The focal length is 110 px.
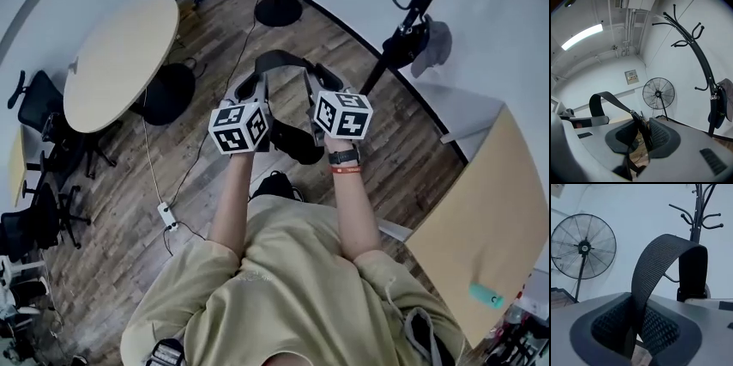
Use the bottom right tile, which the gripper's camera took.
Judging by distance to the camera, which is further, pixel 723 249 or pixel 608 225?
pixel 608 225

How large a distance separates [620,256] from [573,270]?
670 mm

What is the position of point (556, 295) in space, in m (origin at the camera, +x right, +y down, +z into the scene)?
(-1.717, 0.523, 1.902)

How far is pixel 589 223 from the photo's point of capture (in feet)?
3.538

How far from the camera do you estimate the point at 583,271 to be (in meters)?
1.369

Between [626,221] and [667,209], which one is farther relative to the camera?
[626,221]

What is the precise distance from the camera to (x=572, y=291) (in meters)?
1.936

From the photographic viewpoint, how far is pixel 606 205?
1.423 meters

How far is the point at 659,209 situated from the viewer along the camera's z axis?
115.7cm

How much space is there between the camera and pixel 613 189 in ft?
4.419

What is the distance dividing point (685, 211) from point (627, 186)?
4.103 ft

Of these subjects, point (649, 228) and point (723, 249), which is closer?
point (723, 249)

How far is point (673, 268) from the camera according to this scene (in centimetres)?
117.9

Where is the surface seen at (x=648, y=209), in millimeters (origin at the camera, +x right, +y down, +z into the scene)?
(92, -839, 1207)

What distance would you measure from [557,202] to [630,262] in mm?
1655

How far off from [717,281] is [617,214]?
1535 mm

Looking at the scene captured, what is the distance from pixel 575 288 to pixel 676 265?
5.988ft

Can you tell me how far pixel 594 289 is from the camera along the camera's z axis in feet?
5.499

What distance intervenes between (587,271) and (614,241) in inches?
22.54

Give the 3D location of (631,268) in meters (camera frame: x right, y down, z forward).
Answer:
(-0.141, -0.075, 1.397)

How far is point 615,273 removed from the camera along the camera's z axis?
149.3cm
